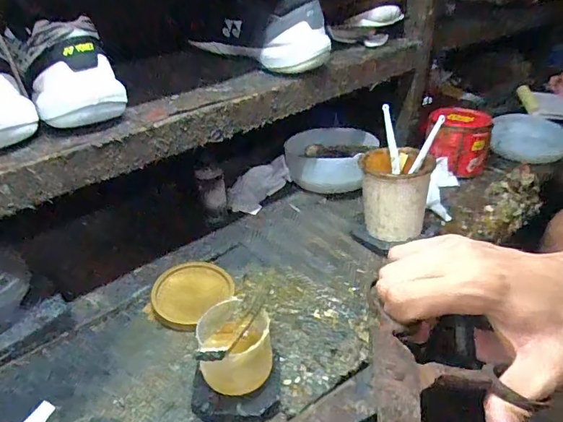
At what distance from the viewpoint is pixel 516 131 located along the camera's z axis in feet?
3.100

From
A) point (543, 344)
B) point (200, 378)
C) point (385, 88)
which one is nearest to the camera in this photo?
point (543, 344)

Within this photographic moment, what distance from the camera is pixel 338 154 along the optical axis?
69.1 centimetres

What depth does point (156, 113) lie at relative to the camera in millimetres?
483

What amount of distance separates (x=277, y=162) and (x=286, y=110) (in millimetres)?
204

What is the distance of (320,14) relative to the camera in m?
0.567

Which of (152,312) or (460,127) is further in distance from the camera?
(460,127)

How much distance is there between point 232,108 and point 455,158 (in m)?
0.430

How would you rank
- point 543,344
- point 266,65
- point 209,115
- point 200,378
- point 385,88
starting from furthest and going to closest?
point 385,88
point 266,65
point 209,115
point 200,378
point 543,344

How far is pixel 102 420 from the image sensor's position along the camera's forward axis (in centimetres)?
41.5

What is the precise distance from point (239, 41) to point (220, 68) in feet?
0.220

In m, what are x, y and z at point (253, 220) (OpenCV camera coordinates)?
(-0.041, 0.013, 0.665)

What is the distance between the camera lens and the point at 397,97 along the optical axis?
74.6 cm

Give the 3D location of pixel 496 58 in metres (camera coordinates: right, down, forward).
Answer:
(0.555, -0.391, 1.167)

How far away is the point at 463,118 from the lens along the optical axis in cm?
78.2

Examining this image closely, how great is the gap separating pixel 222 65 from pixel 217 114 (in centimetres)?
19.4

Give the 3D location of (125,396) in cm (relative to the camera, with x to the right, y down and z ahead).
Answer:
(-15.1, 17.9, 43.9)

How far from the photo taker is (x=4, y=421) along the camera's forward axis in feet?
1.362

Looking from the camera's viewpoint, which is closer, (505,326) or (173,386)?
(505,326)

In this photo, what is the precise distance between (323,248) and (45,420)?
1.195ft

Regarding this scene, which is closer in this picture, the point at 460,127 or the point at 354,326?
the point at 354,326

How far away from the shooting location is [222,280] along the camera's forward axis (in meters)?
0.560

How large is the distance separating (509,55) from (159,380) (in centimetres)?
118.6
